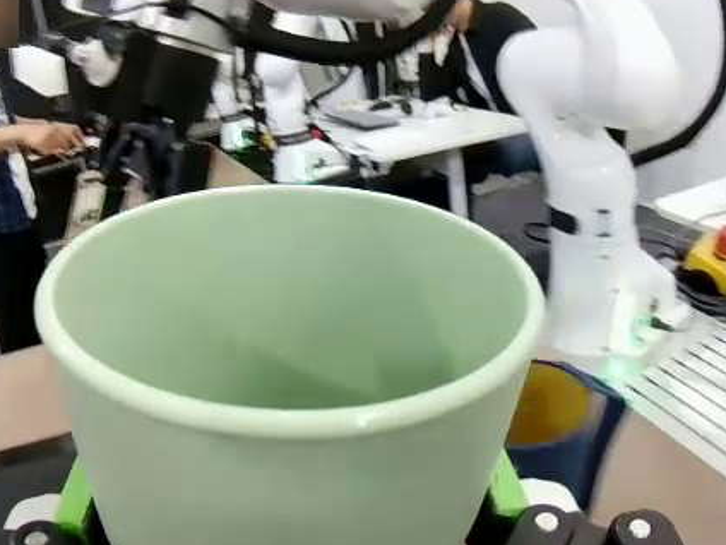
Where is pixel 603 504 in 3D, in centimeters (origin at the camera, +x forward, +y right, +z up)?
(37.6, 16.4, -15.4)

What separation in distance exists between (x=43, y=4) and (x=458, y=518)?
4778mm

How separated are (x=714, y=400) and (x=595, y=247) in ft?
0.782

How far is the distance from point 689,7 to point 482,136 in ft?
5.001

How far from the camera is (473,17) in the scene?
2424mm

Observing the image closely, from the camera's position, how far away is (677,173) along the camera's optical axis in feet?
9.530

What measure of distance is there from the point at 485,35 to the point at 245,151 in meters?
1.093

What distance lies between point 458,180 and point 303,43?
1569 mm

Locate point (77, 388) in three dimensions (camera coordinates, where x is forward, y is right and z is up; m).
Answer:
(0.072, -0.036, -0.015)

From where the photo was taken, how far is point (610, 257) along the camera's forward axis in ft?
2.335

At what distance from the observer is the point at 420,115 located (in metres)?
2.251

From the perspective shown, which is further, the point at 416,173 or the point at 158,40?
the point at 416,173

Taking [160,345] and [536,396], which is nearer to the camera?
[160,345]

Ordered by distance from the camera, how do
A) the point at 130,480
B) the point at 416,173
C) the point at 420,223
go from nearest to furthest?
the point at 130,480 < the point at 420,223 < the point at 416,173

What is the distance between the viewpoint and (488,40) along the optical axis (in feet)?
7.833

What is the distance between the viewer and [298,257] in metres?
0.137

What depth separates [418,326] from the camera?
5.17 inches

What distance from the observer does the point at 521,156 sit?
7.407 feet

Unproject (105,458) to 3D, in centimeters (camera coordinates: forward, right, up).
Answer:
(7.6, -3.4, -2.5)

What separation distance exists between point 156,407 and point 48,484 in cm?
48.8

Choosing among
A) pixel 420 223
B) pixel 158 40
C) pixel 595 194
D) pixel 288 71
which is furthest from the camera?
pixel 288 71

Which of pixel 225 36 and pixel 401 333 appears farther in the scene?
pixel 225 36

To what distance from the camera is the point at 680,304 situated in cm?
78.8
